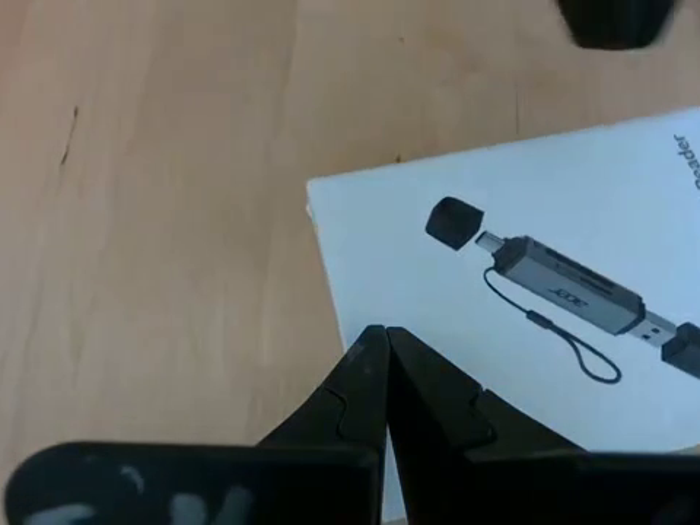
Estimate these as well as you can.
Query: Using depth, how far is pixel <285, 363> from pixel <614, 295>? Reply in plain English.
Result: My estimate is 8.6 cm.
Query: I want to know how far pixel <350, 124> is from the camera. Reply in plain English.
Result: It's 13.5 cm away.
Query: How far does pixel <285, 363> lie from the point of view of this shot? Reply in plain English.
Result: Approximately 11.3 cm.
Query: need distance pixel <495, 110> to pixel <350, 124>
Reply in plain English.
Result: Approximately 4.2 cm.
